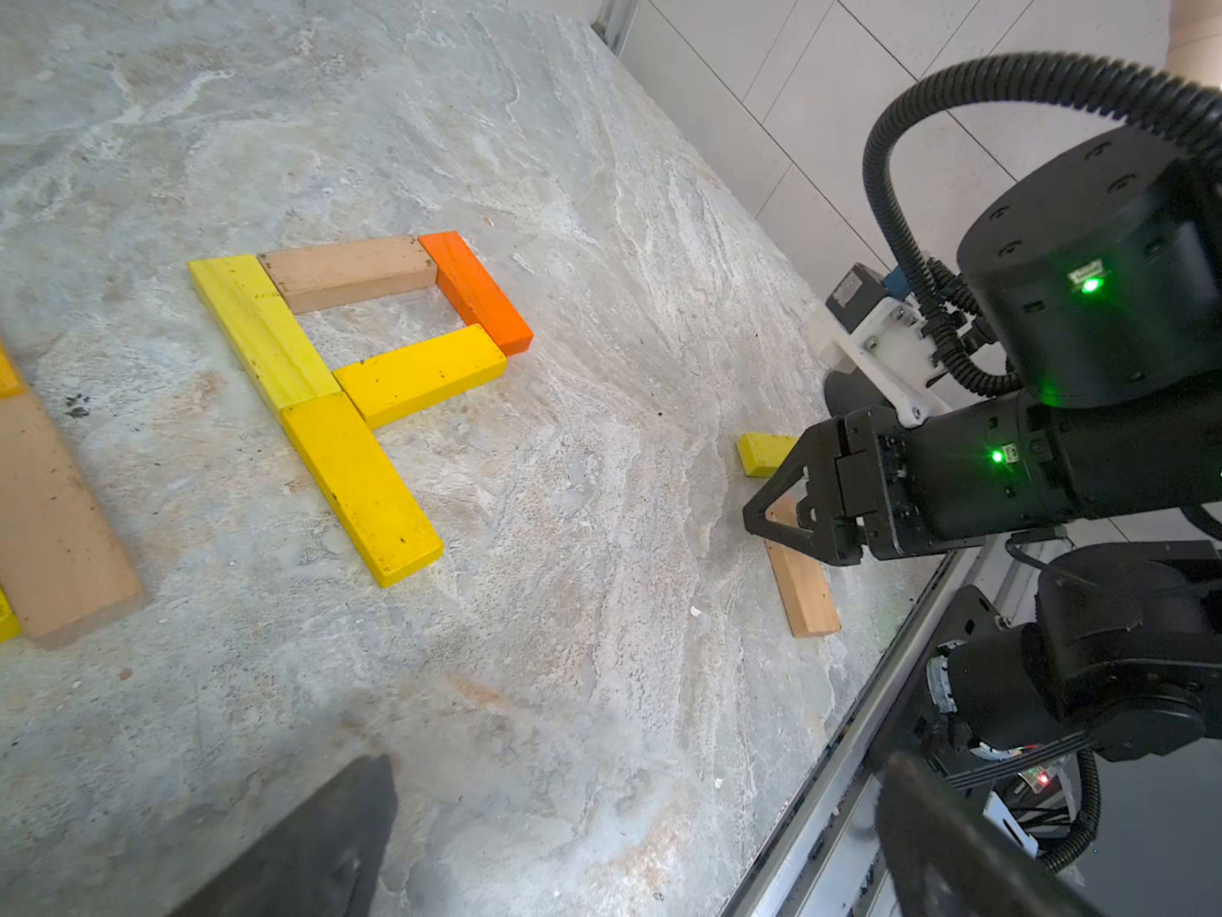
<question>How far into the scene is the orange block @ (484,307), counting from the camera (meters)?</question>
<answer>About 0.319 meters.</answer>
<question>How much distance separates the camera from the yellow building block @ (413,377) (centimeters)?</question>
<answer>Looks like 27.3 centimeters.</answer>
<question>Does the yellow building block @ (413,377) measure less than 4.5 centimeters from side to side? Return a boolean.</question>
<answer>true</answer>
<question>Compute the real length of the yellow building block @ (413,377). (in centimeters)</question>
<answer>8.4 centimeters end to end.</answer>
